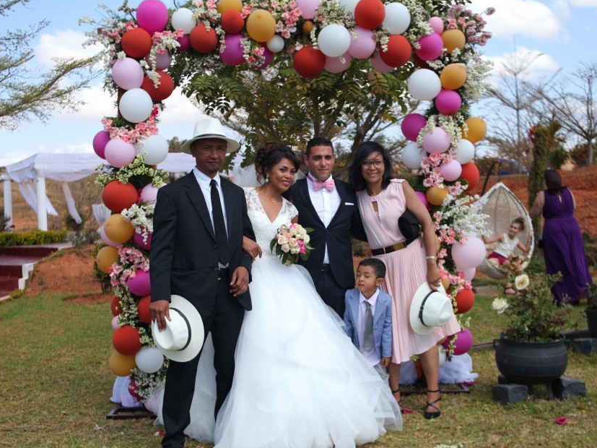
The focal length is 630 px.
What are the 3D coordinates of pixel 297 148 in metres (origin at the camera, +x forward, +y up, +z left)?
(10.00, 1.19, 0.02)

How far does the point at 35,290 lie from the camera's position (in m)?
14.3

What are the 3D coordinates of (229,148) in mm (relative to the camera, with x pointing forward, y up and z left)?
(5005, 594, 545)

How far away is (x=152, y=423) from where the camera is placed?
5502mm

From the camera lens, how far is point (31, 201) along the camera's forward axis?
21.4 metres

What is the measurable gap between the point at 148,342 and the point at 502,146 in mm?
19496

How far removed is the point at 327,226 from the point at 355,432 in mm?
1707

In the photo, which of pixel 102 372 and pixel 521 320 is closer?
pixel 521 320

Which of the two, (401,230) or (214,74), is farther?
(214,74)

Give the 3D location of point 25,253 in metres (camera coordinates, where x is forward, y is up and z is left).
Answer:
(17.10, -0.81, 7.33)

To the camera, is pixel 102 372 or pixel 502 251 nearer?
pixel 102 372

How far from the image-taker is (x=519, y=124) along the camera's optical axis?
2173 centimetres

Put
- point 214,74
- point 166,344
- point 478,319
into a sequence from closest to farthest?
point 166,344 → point 214,74 → point 478,319

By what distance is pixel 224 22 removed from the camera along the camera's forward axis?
5.95 meters

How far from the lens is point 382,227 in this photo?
5526mm

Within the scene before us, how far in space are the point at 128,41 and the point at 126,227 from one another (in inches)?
63.8

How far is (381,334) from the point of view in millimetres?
5412

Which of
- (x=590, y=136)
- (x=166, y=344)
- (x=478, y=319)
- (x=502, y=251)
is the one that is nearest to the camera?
(x=166, y=344)

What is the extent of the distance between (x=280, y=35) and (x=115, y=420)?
3.88 metres

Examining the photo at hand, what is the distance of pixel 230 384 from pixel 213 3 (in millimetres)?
3471

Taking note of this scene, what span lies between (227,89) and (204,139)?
2.29 meters

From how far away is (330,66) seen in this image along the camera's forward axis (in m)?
6.33

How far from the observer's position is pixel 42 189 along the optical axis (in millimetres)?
19685
